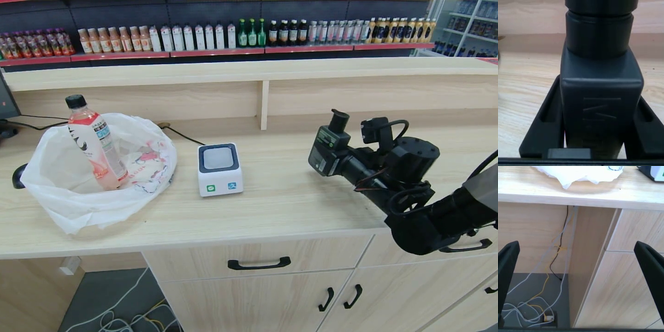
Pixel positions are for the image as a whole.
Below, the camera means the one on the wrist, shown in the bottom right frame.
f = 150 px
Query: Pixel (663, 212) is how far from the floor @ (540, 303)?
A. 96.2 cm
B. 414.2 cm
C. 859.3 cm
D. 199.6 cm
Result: A
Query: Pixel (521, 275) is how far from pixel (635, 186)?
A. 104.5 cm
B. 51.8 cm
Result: A
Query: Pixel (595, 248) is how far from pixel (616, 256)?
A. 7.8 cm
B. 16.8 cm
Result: A
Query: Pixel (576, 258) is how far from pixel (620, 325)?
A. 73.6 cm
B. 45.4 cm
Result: B
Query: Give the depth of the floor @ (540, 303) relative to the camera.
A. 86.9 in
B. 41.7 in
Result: B
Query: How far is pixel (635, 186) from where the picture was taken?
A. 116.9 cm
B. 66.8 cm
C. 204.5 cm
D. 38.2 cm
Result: D
